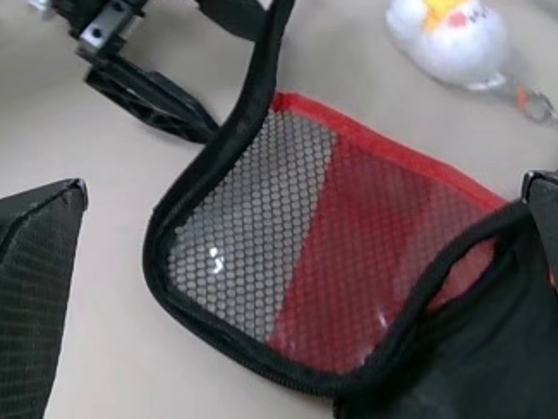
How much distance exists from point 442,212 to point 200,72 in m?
0.148

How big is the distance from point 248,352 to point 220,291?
0.030 m

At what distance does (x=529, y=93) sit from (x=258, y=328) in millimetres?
196

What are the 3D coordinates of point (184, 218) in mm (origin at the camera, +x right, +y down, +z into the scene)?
(-42, 4, 297)

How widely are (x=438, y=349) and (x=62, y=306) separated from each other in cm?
20.4

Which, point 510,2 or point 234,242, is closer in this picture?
point 234,242

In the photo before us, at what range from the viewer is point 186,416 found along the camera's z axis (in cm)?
26.1

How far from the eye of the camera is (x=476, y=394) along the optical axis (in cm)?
26.5

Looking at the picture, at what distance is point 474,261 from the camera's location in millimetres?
288

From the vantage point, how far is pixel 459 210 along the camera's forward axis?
1.010 ft

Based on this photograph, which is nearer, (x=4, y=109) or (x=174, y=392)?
(x=174, y=392)

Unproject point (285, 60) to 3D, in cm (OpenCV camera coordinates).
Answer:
(0.3, -8.2, 36.7)

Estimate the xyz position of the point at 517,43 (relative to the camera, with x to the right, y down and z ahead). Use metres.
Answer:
(0.133, -0.093, 0.379)

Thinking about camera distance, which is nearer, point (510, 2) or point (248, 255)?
point (248, 255)

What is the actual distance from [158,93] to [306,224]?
0.323 ft

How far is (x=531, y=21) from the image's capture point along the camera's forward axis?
390 millimetres

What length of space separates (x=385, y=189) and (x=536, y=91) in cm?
11.2

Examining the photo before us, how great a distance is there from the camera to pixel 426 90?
357 millimetres

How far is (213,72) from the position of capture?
36.3 centimetres

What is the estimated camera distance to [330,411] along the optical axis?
26.6cm

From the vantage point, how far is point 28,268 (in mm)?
80
